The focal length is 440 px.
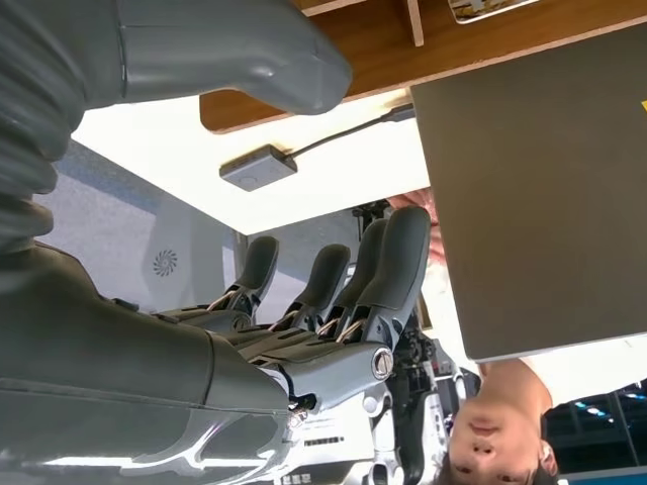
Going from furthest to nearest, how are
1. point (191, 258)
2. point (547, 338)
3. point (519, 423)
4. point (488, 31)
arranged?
point (191, 258) > point (519, 423) > point (547, 338) > point (488, 31)

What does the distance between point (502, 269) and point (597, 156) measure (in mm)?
90

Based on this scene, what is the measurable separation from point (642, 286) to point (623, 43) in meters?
0.17

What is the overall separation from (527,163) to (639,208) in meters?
0.07

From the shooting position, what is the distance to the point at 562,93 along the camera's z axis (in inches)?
10.67

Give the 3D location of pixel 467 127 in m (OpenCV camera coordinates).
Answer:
(0.097, -0.077, 0.288)

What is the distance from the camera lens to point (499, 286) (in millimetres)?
227

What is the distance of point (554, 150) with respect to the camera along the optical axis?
25.4 cm

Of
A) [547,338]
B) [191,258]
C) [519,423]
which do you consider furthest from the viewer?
[191,258]

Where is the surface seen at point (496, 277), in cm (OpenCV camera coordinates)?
(9.4, 1.9, 23.0)

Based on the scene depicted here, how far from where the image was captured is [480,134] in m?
0.28

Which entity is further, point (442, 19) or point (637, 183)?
point (637, 183)

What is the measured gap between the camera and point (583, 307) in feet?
0.68

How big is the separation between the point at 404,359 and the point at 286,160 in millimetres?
1542

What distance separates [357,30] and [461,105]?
0.16 metres

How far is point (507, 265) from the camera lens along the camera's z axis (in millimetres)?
231

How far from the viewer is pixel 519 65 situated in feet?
0.97

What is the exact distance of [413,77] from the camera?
0.501ft

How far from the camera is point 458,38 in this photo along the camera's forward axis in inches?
6.01

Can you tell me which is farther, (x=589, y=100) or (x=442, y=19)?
(x=589, y=100)

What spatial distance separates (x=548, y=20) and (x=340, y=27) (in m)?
0.07

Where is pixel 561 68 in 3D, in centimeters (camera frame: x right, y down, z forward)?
(15.9, -11.6, 28.1)
